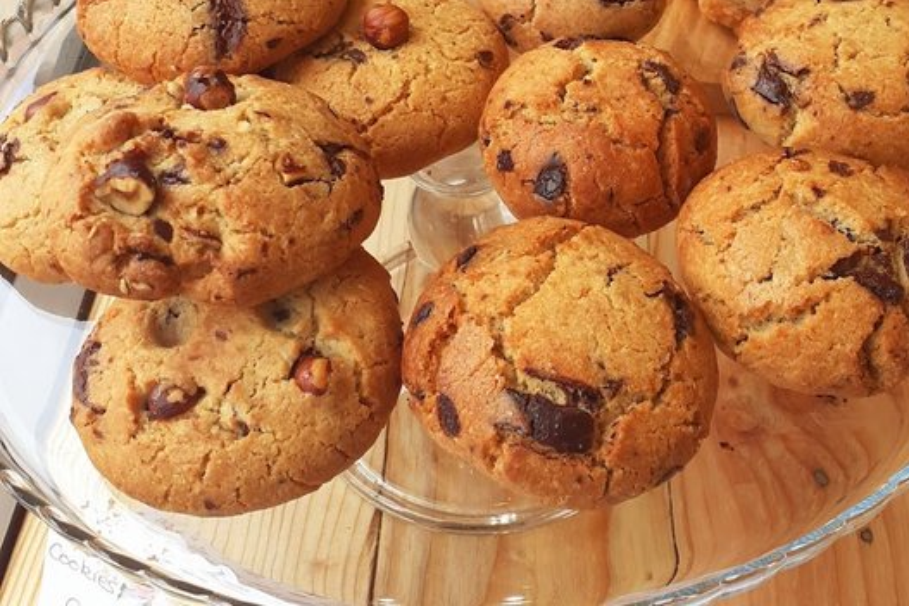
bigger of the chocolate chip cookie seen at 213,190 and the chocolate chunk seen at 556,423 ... the chocolate chip cookie
